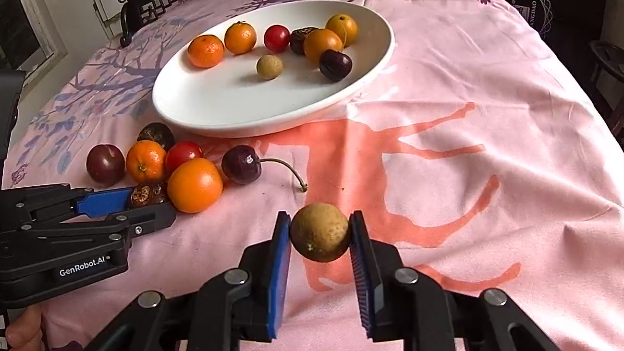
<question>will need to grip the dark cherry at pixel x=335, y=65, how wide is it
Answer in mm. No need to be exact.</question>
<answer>30</answer>
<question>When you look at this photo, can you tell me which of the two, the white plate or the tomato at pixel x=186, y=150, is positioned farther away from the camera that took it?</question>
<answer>white plate</answer>
